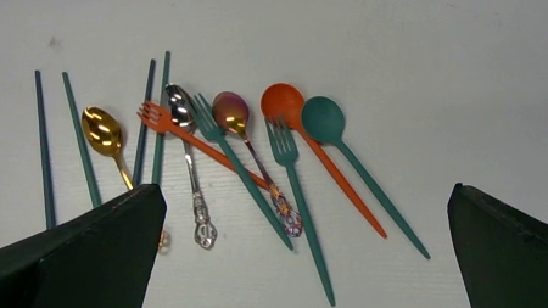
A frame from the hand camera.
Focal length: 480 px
from the fingertips, is the gold spoon at pixel (102,130) under 17 centimetres away
True or false? Answer: False
How far is the orange spoon at pixel (283,102) displaced sideways from the gripper fingers? Report lengths in cm. Round it. Spell it out. Answer: Left by two centimetres
what's the forward distance to the orange spoon at pixel (283,102) from the fingertips along the tool axis
Report lengths in cm. Round it. Spell it out. Answer: Twenty-four centimetres
